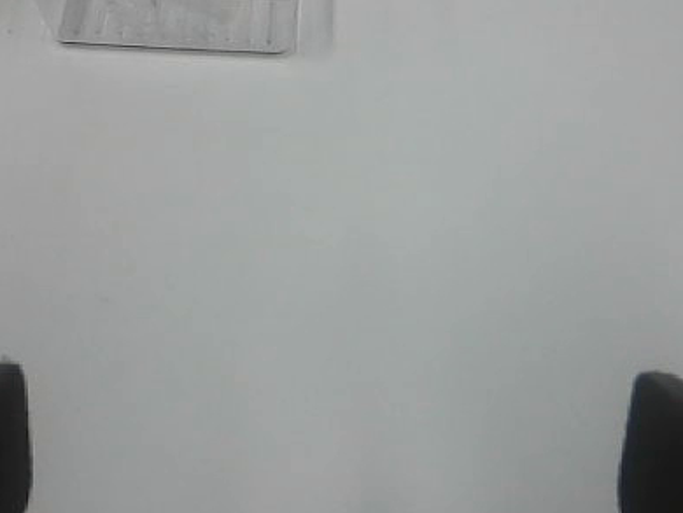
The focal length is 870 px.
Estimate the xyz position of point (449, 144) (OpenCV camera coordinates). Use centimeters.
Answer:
(5.1, -5.3, 41.5)

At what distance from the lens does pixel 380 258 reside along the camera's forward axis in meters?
0.380

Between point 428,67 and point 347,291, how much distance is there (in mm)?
136

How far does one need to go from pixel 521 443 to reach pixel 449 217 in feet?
0.343

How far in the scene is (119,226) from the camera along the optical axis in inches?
15.01

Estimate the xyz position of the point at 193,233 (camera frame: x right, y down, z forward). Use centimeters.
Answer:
(-6.5, -1.0, 38.2)

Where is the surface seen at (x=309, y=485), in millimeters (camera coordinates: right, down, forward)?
(-12, 84, 330)

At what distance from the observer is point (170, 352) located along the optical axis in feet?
1.158

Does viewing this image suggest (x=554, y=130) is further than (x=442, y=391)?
Yes

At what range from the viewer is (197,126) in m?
0.412

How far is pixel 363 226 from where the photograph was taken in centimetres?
38.8

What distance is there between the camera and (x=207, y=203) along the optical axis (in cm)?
39.0

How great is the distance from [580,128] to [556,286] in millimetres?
91

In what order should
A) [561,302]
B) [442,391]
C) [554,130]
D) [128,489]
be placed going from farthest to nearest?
1. [554,130]
2. [561,302]
3. [442,391]
4. [128,489]

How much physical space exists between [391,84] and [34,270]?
190 millimetres

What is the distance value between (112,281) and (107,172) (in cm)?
5.7

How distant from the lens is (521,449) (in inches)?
13.42

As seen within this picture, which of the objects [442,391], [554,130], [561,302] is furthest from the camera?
[554,130]

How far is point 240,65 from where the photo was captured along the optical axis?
43.3 centimetres

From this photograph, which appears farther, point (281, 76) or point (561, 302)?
point (281, 76)

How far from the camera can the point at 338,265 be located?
37.8 cm

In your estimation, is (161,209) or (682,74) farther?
(682,74)

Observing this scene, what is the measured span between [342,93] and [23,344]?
18.7 cm
